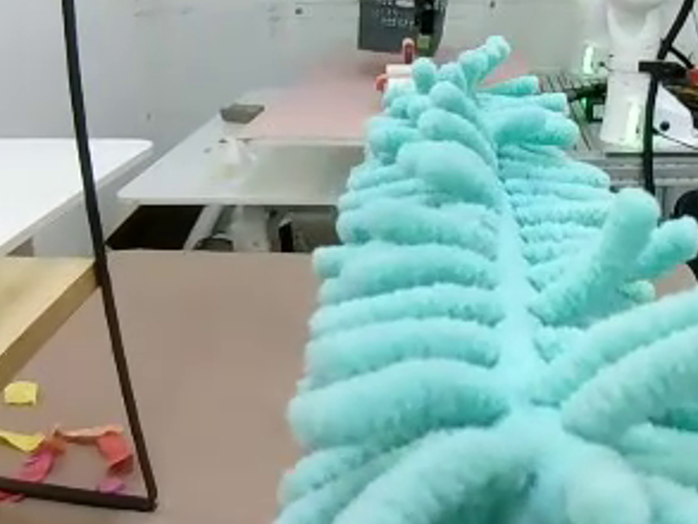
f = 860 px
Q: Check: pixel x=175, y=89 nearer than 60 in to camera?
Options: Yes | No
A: No
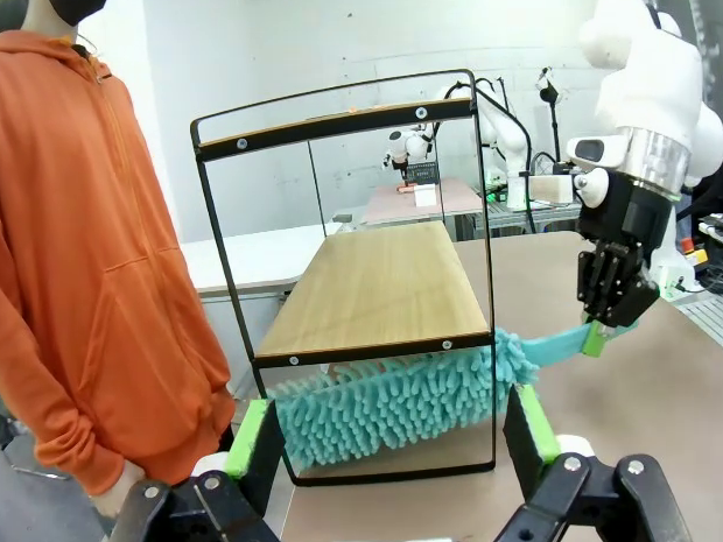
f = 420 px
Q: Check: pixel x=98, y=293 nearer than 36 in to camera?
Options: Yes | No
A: Yes
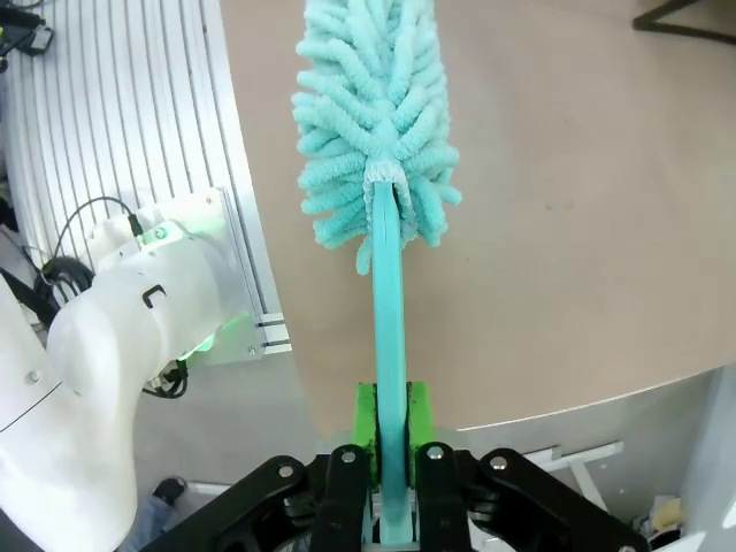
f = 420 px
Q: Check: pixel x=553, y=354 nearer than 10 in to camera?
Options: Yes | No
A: No
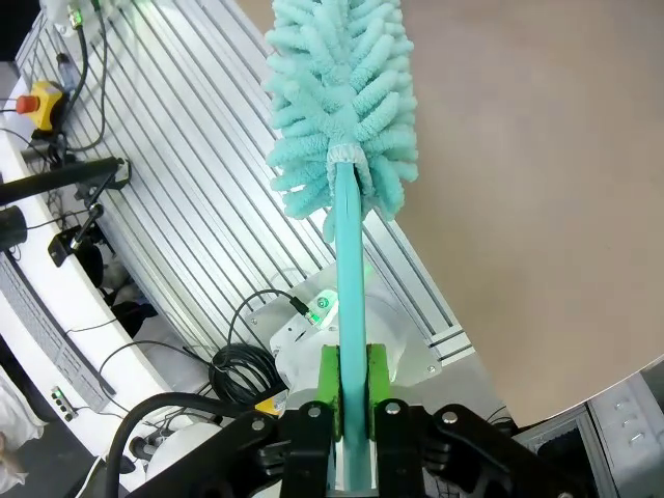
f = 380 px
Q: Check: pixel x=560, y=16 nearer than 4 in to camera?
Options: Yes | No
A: No
